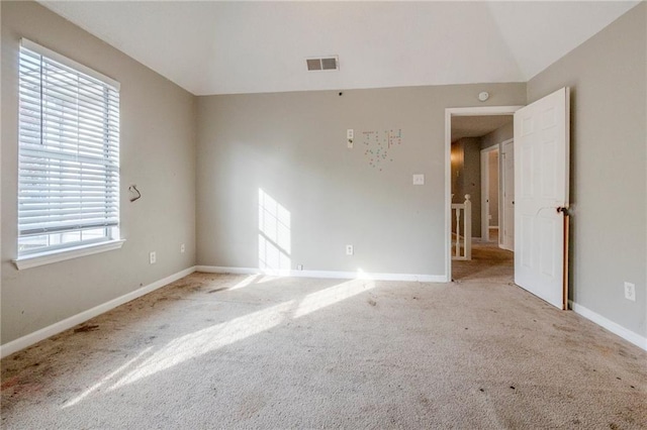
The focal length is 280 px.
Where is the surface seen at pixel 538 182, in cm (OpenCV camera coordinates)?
(216, -33, 282)

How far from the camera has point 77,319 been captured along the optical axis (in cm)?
221

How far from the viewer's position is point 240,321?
228cm

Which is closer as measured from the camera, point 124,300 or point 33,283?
point 33,283

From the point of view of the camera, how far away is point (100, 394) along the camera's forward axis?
142 centimetres

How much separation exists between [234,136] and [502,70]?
10.7 ft

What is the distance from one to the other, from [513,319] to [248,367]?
6.91 ft

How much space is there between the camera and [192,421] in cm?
125

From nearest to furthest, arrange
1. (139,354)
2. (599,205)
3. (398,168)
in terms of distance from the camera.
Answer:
(139,354) → (599,205) → (398,168)

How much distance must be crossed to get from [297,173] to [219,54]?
1.59 metres

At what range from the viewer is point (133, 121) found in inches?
108

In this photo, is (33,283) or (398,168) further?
(398,168)

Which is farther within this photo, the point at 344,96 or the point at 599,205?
the point at 344,96

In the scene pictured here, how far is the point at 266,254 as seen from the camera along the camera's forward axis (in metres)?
3.67

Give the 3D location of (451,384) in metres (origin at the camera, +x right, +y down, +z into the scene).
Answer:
(0.68, 0.90, 1.50)

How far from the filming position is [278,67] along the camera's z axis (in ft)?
10.7

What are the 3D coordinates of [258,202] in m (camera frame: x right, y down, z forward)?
(-0.85, -0.16, 3.65)

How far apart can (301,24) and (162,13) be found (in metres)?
1.27

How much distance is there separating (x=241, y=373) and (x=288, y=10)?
3103mm

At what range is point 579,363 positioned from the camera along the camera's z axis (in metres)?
1.68

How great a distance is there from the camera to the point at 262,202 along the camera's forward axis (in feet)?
11.9

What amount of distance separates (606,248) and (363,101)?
2.69m

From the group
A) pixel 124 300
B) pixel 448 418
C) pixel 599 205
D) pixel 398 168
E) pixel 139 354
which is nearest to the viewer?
pixel 448 418
